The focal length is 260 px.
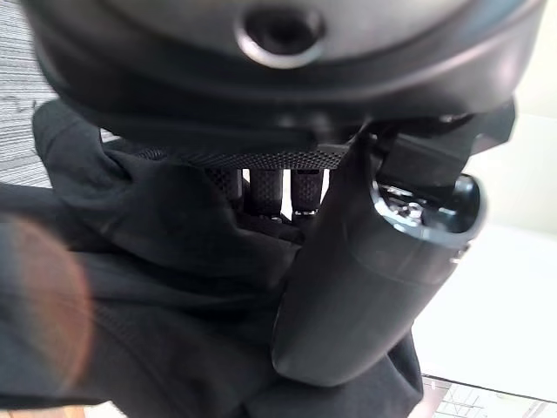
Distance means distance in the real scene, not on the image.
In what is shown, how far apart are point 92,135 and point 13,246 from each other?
55 millimetres

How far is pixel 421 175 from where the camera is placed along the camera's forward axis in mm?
62

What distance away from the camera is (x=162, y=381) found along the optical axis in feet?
0.307

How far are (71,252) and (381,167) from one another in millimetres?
126

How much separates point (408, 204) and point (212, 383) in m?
0.087

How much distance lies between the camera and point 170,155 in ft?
0.300

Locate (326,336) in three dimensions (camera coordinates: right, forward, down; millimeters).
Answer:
(11, 77, 34)

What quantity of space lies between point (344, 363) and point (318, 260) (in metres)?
0.033

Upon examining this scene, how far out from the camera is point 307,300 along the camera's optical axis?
79 millimetres

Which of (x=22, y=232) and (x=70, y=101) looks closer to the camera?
(x=70, y=101)

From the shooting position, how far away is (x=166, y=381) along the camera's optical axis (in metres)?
0.094

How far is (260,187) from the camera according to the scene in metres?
0.128

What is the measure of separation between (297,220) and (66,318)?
0.351ft

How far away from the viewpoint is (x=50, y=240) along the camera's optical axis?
0.362 ft

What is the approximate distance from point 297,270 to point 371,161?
0.131ft

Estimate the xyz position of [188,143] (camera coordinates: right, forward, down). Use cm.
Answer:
(-2.6, 6.8, -1.9)

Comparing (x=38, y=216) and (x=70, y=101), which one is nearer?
(x=70, y=101)

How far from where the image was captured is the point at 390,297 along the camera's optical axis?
0.223ft

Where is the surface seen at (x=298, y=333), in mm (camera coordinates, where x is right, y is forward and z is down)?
(2, 81, 35)

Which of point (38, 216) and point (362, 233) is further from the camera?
point (38, 216)

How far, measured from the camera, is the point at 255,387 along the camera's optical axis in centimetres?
9.2
